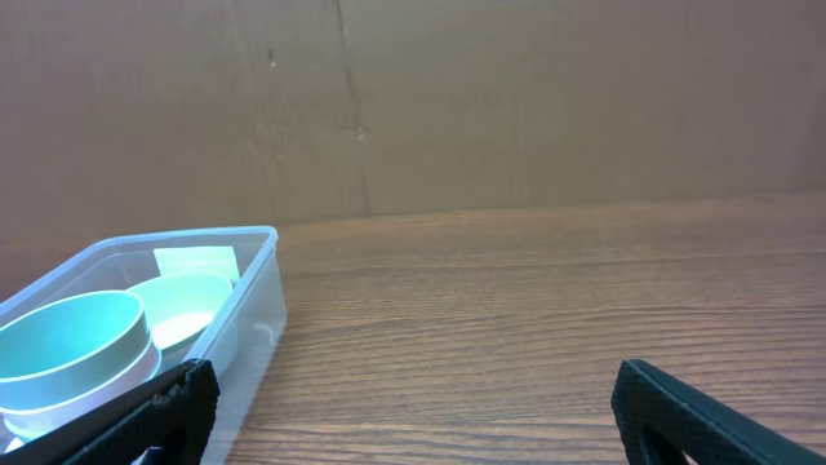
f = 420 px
Query: you're the gripper. is the teal cup at pixel (70,344) less than 4.4 inches from your fingertips? Return a boolean.
Result: false
